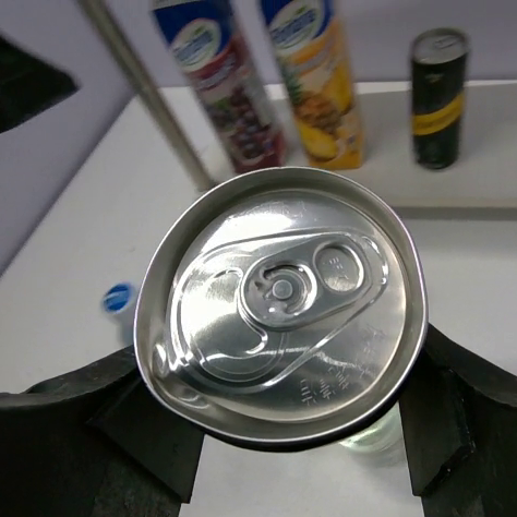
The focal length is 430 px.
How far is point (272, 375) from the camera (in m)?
0.088
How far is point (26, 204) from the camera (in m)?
0.712
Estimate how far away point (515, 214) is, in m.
0.528
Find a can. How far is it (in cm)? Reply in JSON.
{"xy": [281, 319], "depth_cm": 9.1}
